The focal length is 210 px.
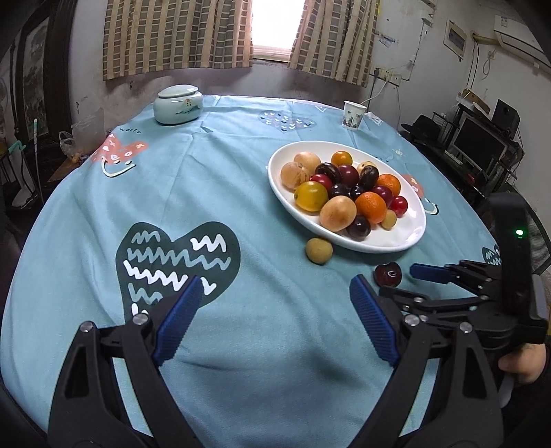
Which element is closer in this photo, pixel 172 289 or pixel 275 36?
pixel 172 289

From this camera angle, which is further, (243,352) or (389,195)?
(389,195)

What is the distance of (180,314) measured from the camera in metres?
0.082

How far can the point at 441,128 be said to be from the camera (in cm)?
108.3

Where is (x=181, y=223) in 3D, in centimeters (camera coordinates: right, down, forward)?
(-11.2, 0.6, 23.5)

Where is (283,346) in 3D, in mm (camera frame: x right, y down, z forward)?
(7, 108, 156)

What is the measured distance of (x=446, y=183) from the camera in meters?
0.417

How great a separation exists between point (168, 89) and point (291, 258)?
0.515 m

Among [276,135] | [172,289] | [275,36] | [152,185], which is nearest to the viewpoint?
[172,289]

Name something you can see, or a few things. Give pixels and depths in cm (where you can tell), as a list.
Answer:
- pale lidded ceramic jar (178, 103): 41.4 cm
- light blue patterned cloth (214, 179): 30.5 cm
- paper cup (354, 115): 55.2 cm
- monitor (479, 145)

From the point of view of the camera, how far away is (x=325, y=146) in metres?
0.380

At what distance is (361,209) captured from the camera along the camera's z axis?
0.831 feet

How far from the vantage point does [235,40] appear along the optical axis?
744 millimetres

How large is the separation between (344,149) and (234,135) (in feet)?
0.761

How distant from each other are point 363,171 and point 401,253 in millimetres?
135

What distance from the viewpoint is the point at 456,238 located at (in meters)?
0.289

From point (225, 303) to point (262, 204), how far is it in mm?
143

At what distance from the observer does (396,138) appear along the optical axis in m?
0.582
